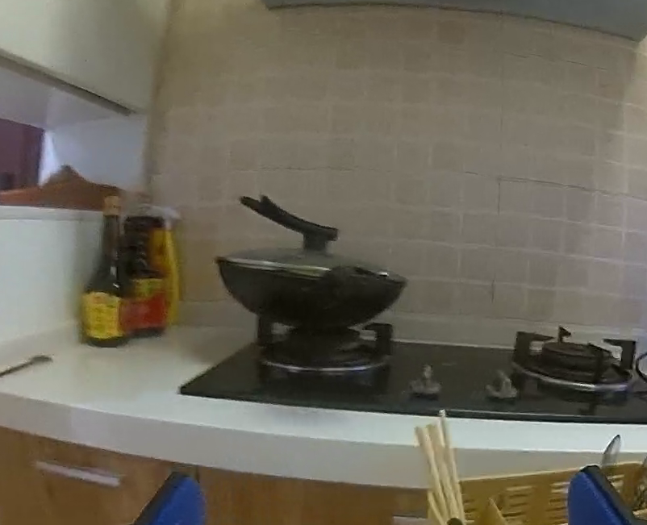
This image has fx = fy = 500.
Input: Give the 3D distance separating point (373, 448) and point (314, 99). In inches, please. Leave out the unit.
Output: 32.7
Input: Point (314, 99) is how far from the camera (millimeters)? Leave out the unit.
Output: 1086
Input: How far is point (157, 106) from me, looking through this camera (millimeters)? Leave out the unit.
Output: 1149
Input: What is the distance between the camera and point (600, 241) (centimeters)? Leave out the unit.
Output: 98.7
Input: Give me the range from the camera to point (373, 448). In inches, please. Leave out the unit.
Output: 18.6
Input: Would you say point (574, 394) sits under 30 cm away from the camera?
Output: no
